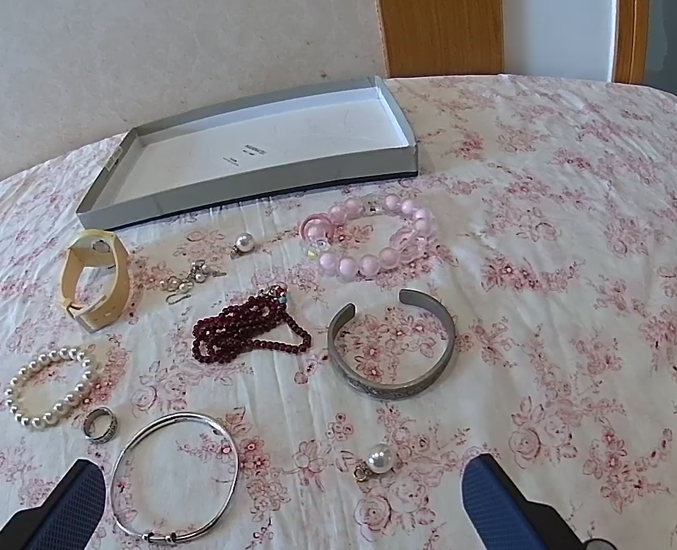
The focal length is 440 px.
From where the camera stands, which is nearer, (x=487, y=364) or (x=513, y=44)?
(x=487, y=364)

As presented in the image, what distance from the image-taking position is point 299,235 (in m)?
0.307

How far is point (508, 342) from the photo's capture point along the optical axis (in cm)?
22.1

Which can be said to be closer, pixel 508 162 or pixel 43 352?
pixel 43 352

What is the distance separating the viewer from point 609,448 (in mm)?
169

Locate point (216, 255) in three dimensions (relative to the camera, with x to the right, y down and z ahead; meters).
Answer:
(-0.087, -0.015, 0.303)

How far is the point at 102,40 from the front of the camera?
0.465 metres

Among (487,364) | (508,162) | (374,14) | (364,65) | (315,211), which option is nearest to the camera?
(487,364)

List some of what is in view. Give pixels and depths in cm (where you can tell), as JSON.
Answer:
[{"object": "ring", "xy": [101, 426]}, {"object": "grey tray", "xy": [257, 161]}, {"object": "cream watch", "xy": [97, 277], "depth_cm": 30.8}, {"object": "pearl pendant", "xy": [377, 461], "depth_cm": 17.7}, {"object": "pink bead bracelet", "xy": [370, 238]}, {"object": "silver cuff", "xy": [391, 348], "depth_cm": 22.8}]

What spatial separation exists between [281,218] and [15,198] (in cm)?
43.3

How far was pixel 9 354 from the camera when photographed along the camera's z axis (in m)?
0.260

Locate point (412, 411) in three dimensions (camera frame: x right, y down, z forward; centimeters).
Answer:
(3.6, 6.4, 19.9)

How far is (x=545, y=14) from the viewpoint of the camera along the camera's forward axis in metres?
0.480

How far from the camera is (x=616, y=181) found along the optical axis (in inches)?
12.70

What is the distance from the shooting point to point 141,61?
0.499 meters

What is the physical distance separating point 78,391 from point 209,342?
0.089m

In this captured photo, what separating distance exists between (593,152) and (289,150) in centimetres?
29.5

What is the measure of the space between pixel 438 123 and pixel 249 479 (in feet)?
1.204
